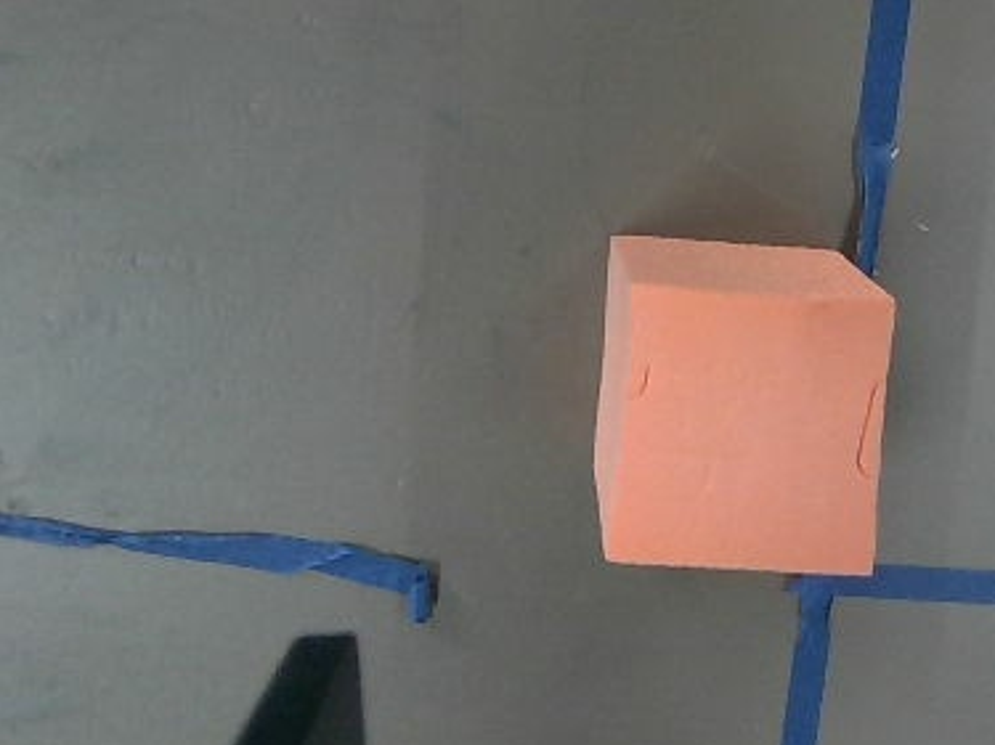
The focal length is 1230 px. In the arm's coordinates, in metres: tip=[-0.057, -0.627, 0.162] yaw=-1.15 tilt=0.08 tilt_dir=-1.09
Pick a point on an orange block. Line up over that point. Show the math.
Orange block: pixel (746, 353)
Spot straight below the gripper: (658, 436)
Offset right in the picture ≈ 0.019 m
Offset up in the picture ≈ 0.018 m
Picture right, in the arm's axes = (cos(yaw), sin(yaw)) = (cos(-1.15), sin(-1.15)) = (0.408, -0.913)
Picture up, in the arm's axes = (-sin(yaw), cos(yaw)) = (0.913, 0.408)
Move = offset right × picture right + offset up × picture up = 0.019 × (0.408, -0.913) + 0.018 × (0.913, 0.408) = (0.024, -0.010) m
New position = tip + move = (-0.057, -0.627) + (0.024, -0.010) = (-0.033, -0.637) m
Length of the move = √(0.024² + (-0.010)²) = 0.026 m
Lined up before moving (within 0.02 m)? 0.026 ≥ 0.02, so no
